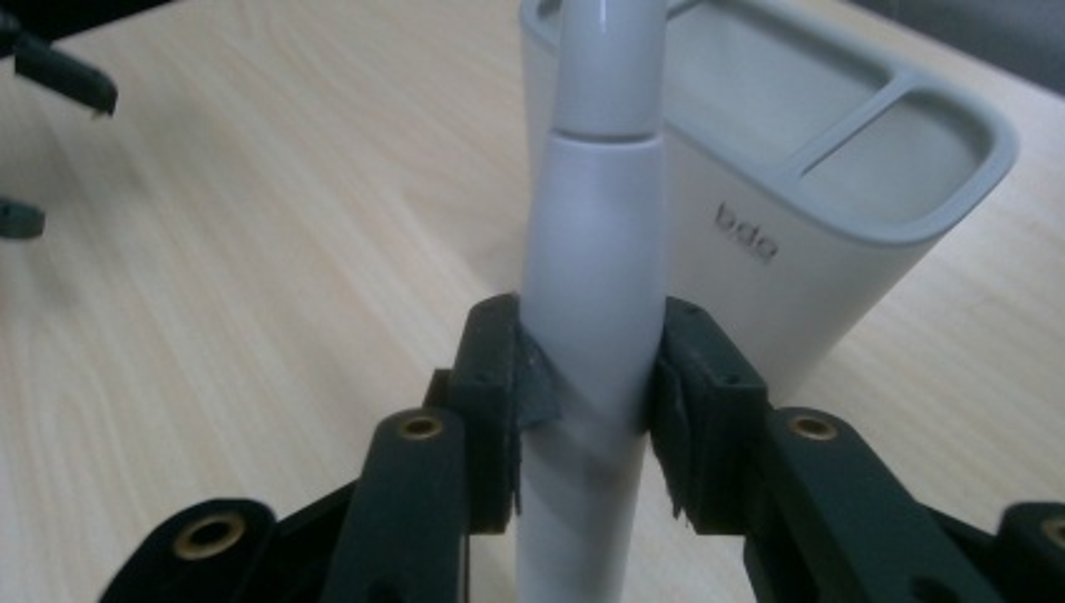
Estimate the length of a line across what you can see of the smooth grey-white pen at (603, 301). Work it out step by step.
True size ≈ 2.3 cm
Edge pixels: (521, 300), (664, 302)
Size in pixels = √((664 − 521)² + (302 − 300)²) = 143 px
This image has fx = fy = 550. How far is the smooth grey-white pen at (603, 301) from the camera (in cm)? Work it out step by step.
Distance = focal length × true size / size in pixels = 550 × 2.3 / 143 = 8.8 cm
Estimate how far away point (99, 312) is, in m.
0.255
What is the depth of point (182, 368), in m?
0.239
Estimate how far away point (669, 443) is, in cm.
8.5
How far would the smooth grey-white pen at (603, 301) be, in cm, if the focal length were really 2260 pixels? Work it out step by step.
Distance = focal length × true size / size in pixels = 2260 × 2.3 / 143 = 36.3 cm
